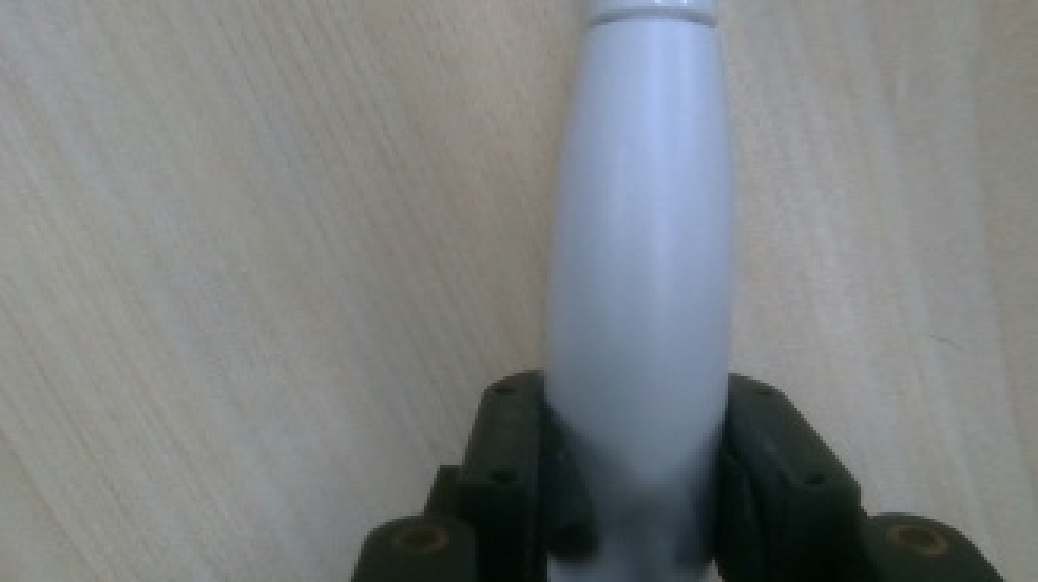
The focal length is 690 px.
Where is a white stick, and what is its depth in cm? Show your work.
Location: (644, 235)
Edge pixels: (548, 376), (725, 382)
Apparent size = sqrt((725 - 548)^2 + (382 - 376)^2) = 177 px
Actual size ≈ 2.1 cm
Distance from the camera = focal length * actual size / apparent size = 690 * 2.1 / 177 = 8.2 cm
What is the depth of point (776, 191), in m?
0.11
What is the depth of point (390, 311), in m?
0.12
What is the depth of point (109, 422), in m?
0.12
